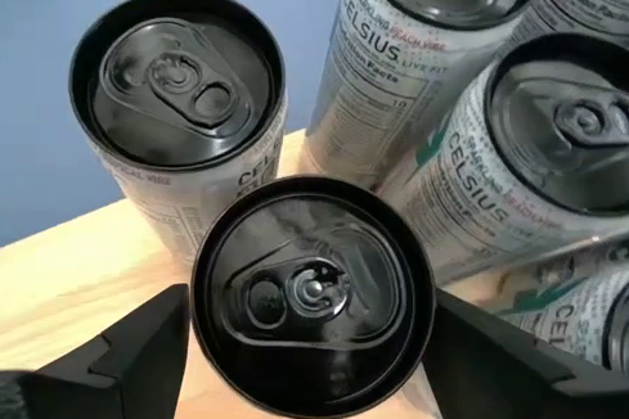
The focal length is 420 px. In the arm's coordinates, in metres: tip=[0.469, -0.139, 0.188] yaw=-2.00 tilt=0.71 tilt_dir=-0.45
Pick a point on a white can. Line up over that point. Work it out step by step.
White can: at (305, 297)
Spot straight below the gripper: (305, 304)
Error right in the image ≈ -0.001 m
Error up in the image ≈ -0.002 m
Image right, in the arm's axes = (cos(yaw), sin(yaw)) = (cos(-2.00), sin(-2.00)) = (-0.416, -0.909)
Image up, in the arm's axes = (-sin(yaw), cos(yaw)) = (0.909, -0.416)
Move = error right * image right + error up * image up = -0.001 * (-0.416, -0.909) + (-0.002) * (0.909, -0.416) = (-0.001, 0.002) m
Goal = tip + move = (0.469, -0.139) + (-0.001, 0.002) = (0.468, -0.137) m
Distance to move = sqrt((-0.001)^2 + 0.002^2) = 0.002 m
Lined up to begin with (within 0.02 m)? 0.002 < 0.02, so yes
